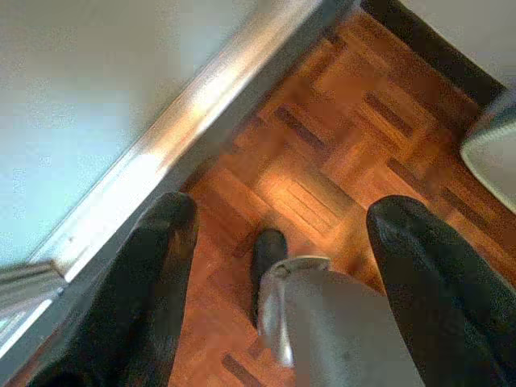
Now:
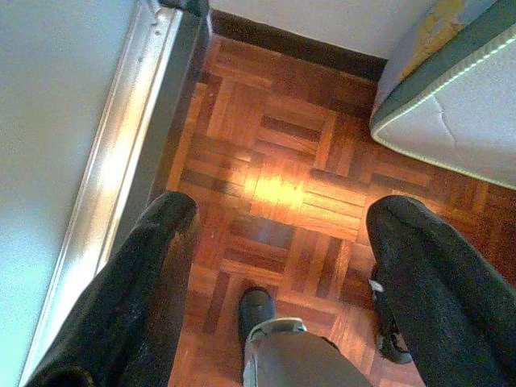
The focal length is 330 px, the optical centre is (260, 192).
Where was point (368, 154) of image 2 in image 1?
[448, 168]
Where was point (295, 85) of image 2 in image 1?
[408, 79]
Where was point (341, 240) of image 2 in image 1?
hidden
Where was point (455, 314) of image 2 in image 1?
on the gripper
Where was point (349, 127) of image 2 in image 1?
[441, 137]
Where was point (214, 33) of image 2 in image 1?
[358, 5]
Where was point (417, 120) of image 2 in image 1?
out of view
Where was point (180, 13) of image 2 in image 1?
out of view
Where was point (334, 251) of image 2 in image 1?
hidden
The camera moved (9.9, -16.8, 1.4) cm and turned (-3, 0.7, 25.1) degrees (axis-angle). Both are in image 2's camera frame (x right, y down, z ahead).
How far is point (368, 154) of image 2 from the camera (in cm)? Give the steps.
In image 1: (448, 168)
Lens distortion: small
With the camera's turn undone = (448, 168) rotated by (3, -0.7, -25.1) degrees = (413, 74)
Disparity in y = 74 - 154 = -80 px
Pixels from centre = 74 - 192 = -118 px
Depth = (focal length * move down - pixels from centre * move ahead) / disparity = (330 * (-16.8) - (-118) * 1.4) / (-80) = (-5544 - (-165.2)) / (-80) = -5378.8 / (-80) = 67.2 cm
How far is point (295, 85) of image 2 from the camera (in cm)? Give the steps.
In image 1: (408, 79)
Lens distortion: small
With the camera's turn undone = (408, 79) rotated by (3, -0.7, -25.1) degrees = (340, 8)
Disparity in y = 8 - 85 = -77 px
Pixels from centre = 8 - 192 = -184 px
Depth = (focal length * move down - pixels from centre * move ahead) / disparity = (330 * (-16.8) - (-184) * 1.4) / (-77) = (-5544 - (-257.6)) / (-77) = -5286.4 / (-77) = 68.7 cm
